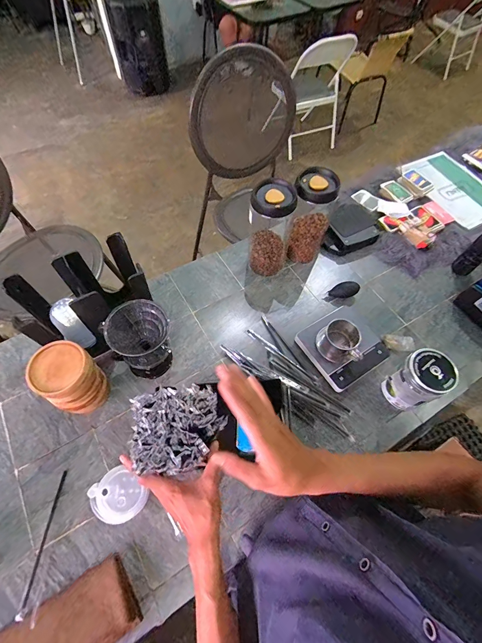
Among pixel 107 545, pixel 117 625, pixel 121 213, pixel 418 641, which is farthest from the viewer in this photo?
pixel 121 213

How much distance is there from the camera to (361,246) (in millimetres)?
889

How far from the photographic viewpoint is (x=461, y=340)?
773 mm

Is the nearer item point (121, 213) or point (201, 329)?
point (201, 329)

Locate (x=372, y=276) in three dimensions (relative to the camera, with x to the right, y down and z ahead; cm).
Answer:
(37.0, -12.7, 86.7)

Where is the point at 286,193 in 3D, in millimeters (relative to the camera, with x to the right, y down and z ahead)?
(99, -277, 668)

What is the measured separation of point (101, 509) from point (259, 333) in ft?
1.531

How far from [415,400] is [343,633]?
1.436ft

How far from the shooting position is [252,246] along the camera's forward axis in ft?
2.625

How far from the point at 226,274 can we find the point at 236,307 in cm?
11.4

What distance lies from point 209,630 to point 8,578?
1.230 feet

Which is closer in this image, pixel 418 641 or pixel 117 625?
pixel 418 641

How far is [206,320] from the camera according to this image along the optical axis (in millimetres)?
763

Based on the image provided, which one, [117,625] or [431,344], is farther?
[431,344]

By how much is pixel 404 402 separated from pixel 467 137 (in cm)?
113.4

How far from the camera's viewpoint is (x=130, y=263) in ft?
2.132

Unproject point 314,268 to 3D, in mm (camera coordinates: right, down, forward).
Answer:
(206, -148, 862)

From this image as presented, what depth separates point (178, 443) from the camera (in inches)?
16.47

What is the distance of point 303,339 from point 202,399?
340mm

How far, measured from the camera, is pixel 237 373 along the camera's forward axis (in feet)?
1.372

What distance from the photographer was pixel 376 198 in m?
0.965

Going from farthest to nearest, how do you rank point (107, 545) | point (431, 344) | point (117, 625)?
point (431, 344) → point (107, 545) → point (117, 625)

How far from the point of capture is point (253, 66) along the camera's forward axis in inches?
68.94
